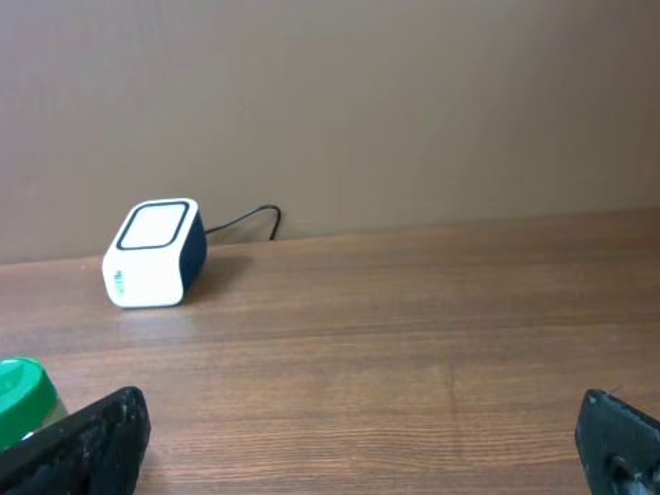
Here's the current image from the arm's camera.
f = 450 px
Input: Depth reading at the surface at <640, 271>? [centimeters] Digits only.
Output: 45.5
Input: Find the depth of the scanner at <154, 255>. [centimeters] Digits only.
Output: 49.9
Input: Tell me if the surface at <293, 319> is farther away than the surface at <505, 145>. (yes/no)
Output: no
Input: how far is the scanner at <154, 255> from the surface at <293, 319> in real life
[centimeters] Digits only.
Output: 17.2
